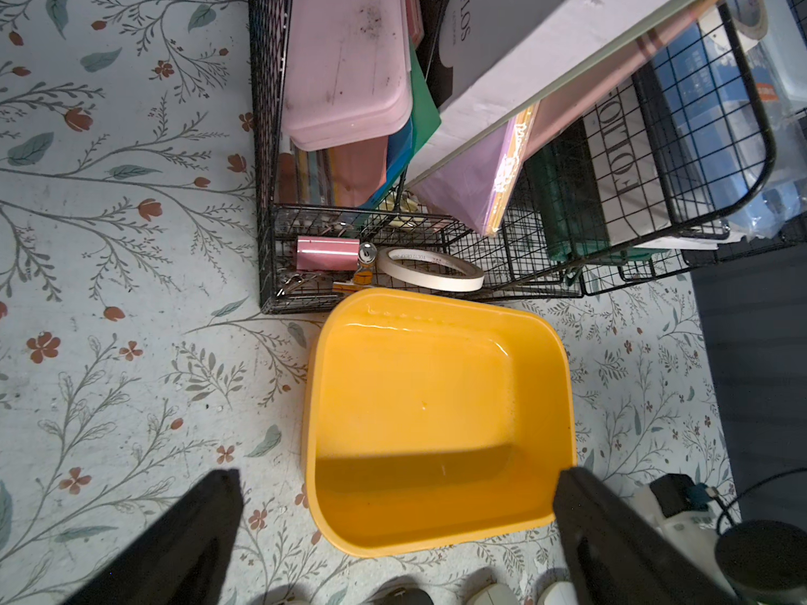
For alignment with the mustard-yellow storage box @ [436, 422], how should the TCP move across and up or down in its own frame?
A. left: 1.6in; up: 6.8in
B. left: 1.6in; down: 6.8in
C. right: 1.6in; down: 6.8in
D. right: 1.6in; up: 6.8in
C
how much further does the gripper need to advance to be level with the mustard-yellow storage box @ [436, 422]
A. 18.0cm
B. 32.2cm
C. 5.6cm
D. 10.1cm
A
